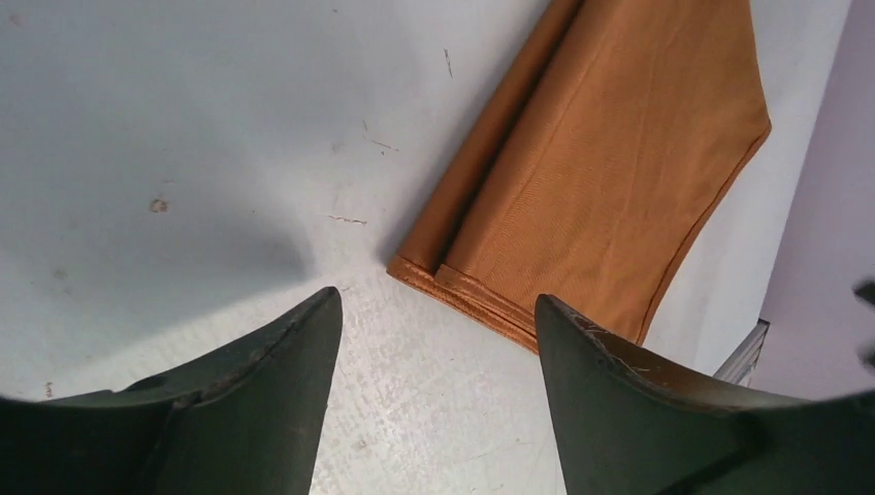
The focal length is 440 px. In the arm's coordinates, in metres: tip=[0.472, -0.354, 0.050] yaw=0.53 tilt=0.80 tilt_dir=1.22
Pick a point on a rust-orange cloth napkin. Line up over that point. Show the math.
Rust-orange cloth napkin: at (618, 134)
Spot straight below the gripper: (392, 275)
Offset right in the picture ≈ 0.146 m
Offset up in the picture ≈ 0.038 m
Picture right, in the arm's axes = (cos(yaw), sin(yaw)) = (cos(0.53), sin(0.53)) = (0.863, 0.506)
Picture up, in the arm's axes = (-sin(yaw), cos(yaw)) = (-0.506, 0.863)
Move = offset right × picture right + offset up × picture up = 0.146 × (0.863, 0.506) + 0.038 × (-0.506, 0.863) = (0.107, 0.107) m
Target = tip + move = (0.472, -0.354) + (0.107, 0.107) = (0.579, -0.247) m
Length of the move = √(0.107² + 0.107²) = 0.151 m
Lined up already (within 0.02 m)? 0.151 ≥ 0.02, so no
